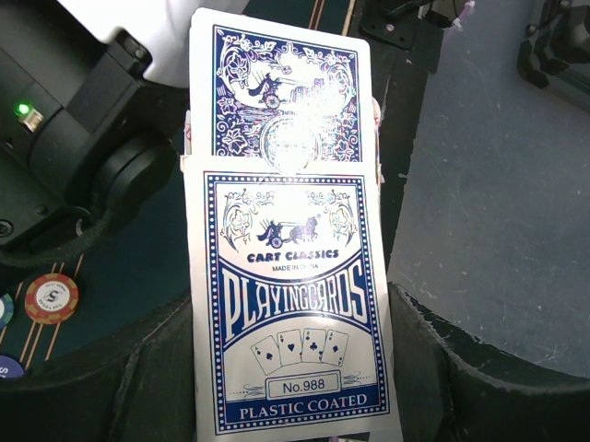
depth from camera for pixel (272, 86) 13.0 cm
What's the extra depth of pixel (434, 167) beyond pixel (82, 103)? 35.5 cm
What's the extra depth of pixel (521, 204) beyond pixel (312, 188)? 38.0 cm
Work out how far pixel (409, 85) is from the camera's viewpoint. 48.8 cm
